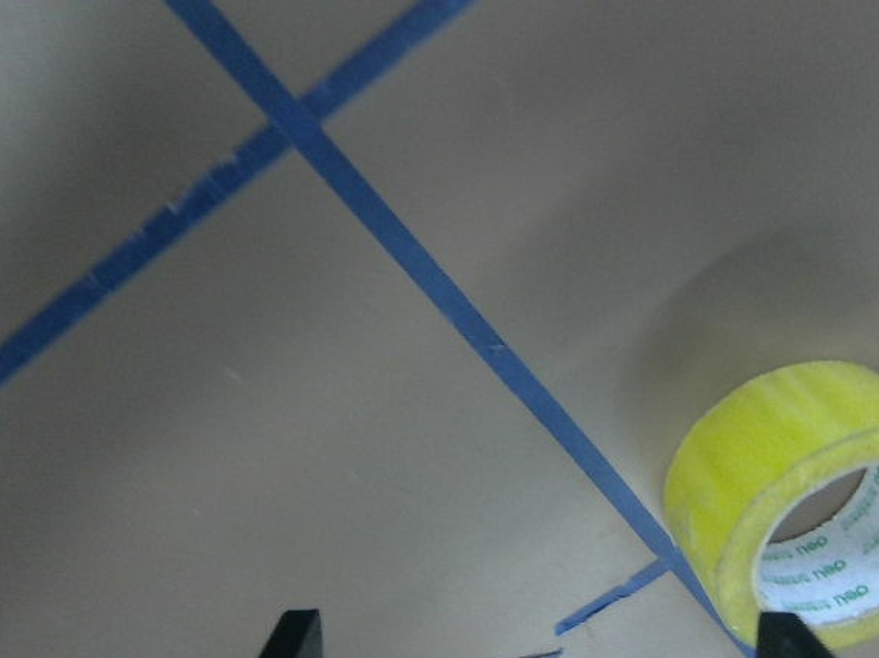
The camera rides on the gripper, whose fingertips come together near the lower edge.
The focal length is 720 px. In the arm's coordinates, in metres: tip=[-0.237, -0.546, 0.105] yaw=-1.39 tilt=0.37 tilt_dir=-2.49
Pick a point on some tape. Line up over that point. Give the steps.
Tape: pixel (810, 424)
Spot straight below the gripper: (456, 397)
Offset right in the picture ≈ 0.117 m
Offset up in the picture ≈ -0.004 m
Picture right, in the arm's axes = (cos(yaw), sin(yaw)) = (cos(-1.39), sin(-1.39)) = (0.180, -0.984)
Picture up, in the arm's axes = (-sin(yaw), cos(yaw)) = (0.984, 0.180)
Move = offset right * picture right + offset up * picture up = 0.117 * (0.180, -0.984) + (-0.004) * (0.984, 0.180) = (0.017, -0.116) m
New position = tip + move = (-0.237, -0.546) + (0.017, -0.116) = (-0.220, -0.662) m
Length of the move = sqrt(0.017^2 + (-0.116)^2) = 0.117 m
Already lined up (within 0.02 m)? 0.117 >= 0.02, so no
